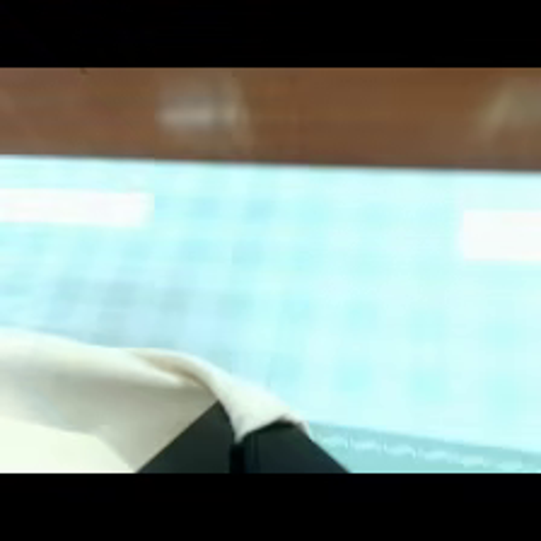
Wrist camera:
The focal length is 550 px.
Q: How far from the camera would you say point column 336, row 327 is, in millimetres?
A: 644 mm
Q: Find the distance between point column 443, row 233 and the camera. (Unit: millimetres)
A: 678 mm
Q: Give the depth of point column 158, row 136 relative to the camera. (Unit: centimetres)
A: 81.3 cm
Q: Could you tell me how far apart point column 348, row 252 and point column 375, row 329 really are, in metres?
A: 0.109 m
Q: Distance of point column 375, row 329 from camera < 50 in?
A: Yep
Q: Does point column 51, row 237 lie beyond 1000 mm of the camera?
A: Nope
